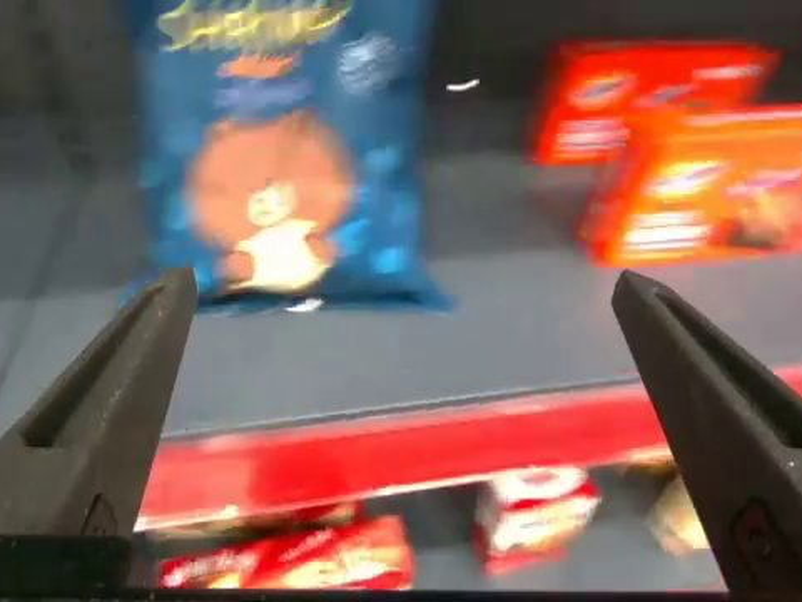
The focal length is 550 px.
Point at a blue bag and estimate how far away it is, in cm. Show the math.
Position in the image: (281, 142)
Opposite edges: (142, 159), (414, 151)
Span in the image = √((414 − 142)² + (159 − 151)²) = 272 px
Physical span ≈ 14.6 cm
Distance from the camera = focal length × physical span / span in the image = 550 × 14.6 / 272 = 29.5 cm
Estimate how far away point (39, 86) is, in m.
0.409
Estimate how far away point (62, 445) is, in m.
0.077
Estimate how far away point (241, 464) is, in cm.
26.5
